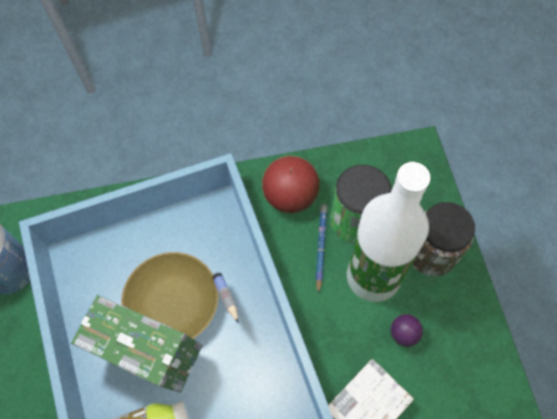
Q1. Along the viewing direction, how far away is the ball @ x=406, y=331? No need to be exact. Tell me briefly.
A1. Estimated at 772mm.

Q2. In this photo, does the pencil @ x=322, y=246 lie less than 2000mm from the point the shot was taken from?
A2. Yes.

Q3. Measure the straight-line distance from the box @ x=137, y=344 to the ball @ x=406, y=331. No need to be exact. Tell me briefly.
A3. Somewhere around 337mm.

